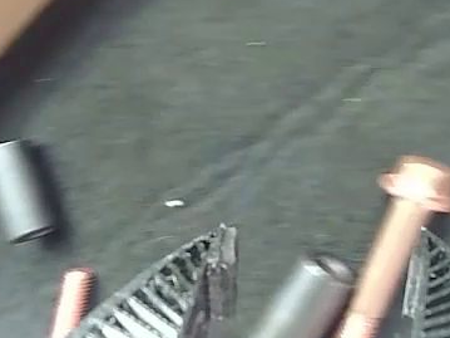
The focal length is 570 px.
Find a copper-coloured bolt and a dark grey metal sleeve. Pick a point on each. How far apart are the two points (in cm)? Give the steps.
Copper-coloured bolt: at (386, 274), depth ≈ 16.4 cm
Dark grey metal sleeve: at (297, 314), depth ≈ 17.5 cm
Gap in the image plane ≈ 2.9 cm
Depth gap = 17.5 - 16.4 = 1.1 cm
Total distance = √(gap in the image plane² + depth gap²) = √(2.9² + 1.1²) = 3.1 cm
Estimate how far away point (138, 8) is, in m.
0.209
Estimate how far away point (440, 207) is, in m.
0.160
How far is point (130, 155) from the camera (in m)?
0.211
